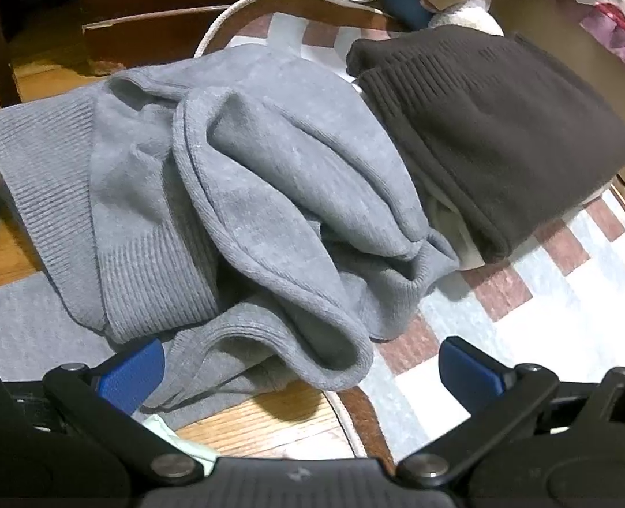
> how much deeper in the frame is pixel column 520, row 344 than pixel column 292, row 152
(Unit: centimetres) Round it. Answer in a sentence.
With pixel column 292, row 152 set to zero depth, pixel column 520, row 344 sits at 8 centimeters.
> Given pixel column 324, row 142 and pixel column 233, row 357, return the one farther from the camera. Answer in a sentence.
Comparing pixel column 233, row 357 and pixel column 324, row 142, the more distant object is pixel column 324, row 142.
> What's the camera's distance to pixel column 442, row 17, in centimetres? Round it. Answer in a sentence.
Pixel column 442, row 17 lies at roughly 59 centimeters from the camera.
